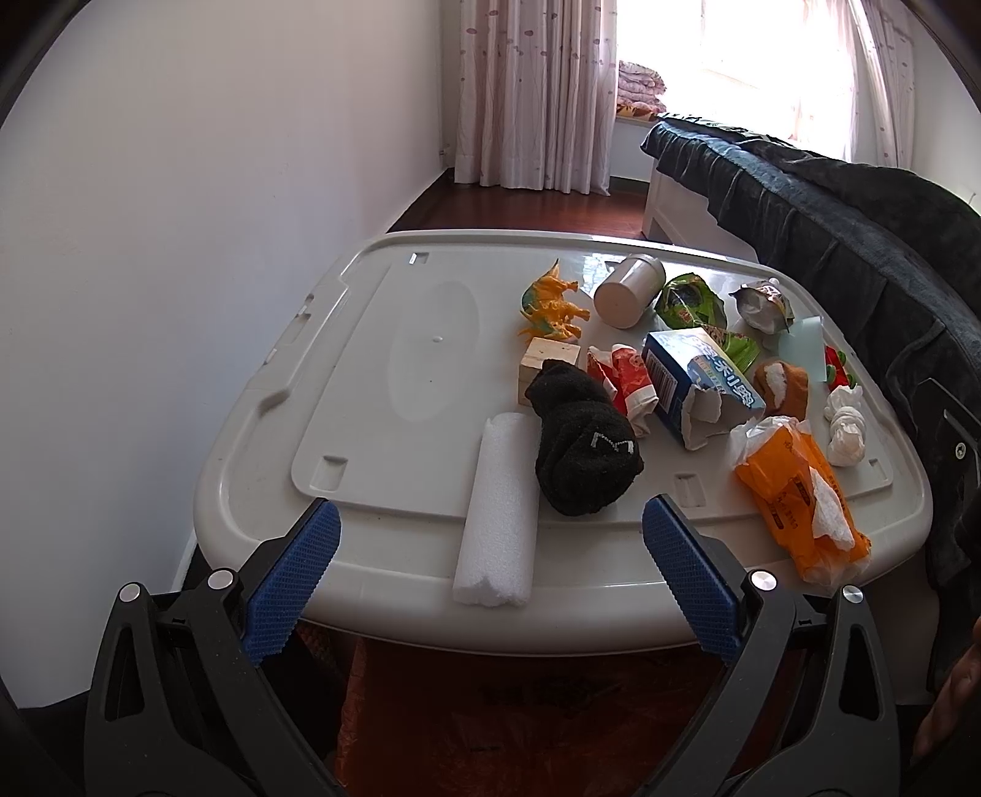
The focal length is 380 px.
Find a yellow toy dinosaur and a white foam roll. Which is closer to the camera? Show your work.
Yellow toy dinosaur: at (552, 304), depth ~ 29.6 cm
White foam roll: at (498, 509), depth ~ 18.6 cm
Depths: 18.6 < 29.6
Closer to the camera: white foam roll
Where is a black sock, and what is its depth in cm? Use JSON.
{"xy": [582, 447], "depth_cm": 17.4}
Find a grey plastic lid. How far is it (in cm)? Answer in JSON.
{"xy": [368, 380], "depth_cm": 27.4}
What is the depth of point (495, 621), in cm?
15.6
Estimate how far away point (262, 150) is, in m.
0.47
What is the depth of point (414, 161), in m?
1.28
